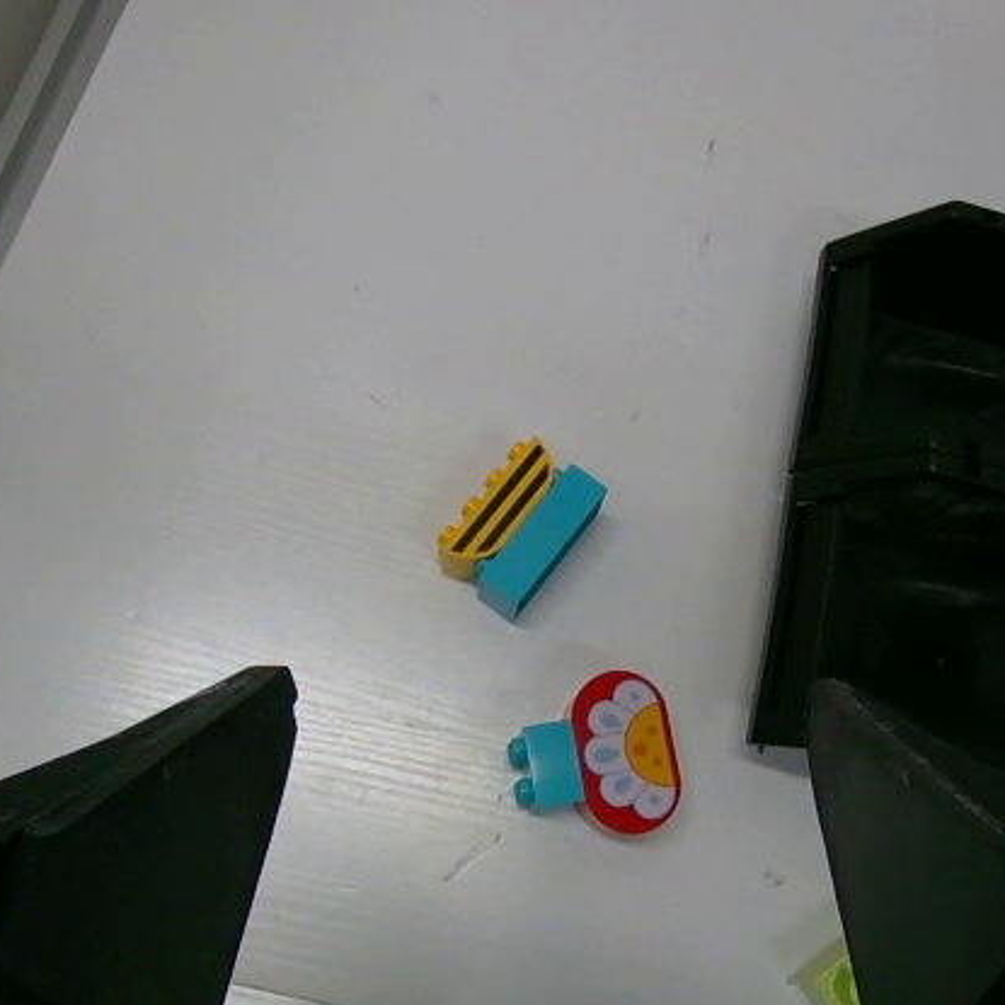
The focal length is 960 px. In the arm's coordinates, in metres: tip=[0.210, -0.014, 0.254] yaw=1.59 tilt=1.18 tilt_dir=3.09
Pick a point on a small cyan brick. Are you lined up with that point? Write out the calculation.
Small cyan brick: at (553, 766)
Spot straight below the gripper: (470, 807)
Offset right in the image ≈ 0.029 m
Offset up in the image ≈ 0.013 m
Image right, in the arm's axes = (cos(yaw), sin(yaw)) = (cos(1.59), sin(1.59)) = (-0.019, 1.000)
Image up, in the arm's axes = (-sin(yaw), cos(yaw)) = (-1.000, -0.019)
Move = offset right × image right + offset up × image up = 0.029 × (-0.019, 1.000) + 0.013 × (-1.000, -0.019) = (-0.014, 0.029) m
Goal = tip + move = (0.210, -0.014) + (-0.014, 0.029) = (0.196, 0.015) m
Length of the move = √((-0.014)² + 0.029²) = 0.032 m
Lined up (within 0.02 m)? 0.032 ≥ 0.02, so no
